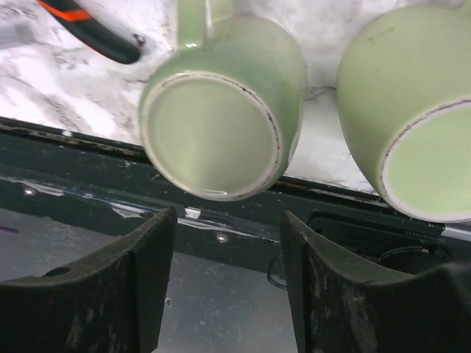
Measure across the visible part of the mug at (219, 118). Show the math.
True span ≈ 11.5 cm
Edges: (191, 193), (258, 17)
Span in the image = √((258 − 191)² + (193 − 17)²) = 188 px
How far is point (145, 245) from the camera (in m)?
0.101
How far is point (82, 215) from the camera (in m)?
0.349
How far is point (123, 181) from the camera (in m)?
0.300
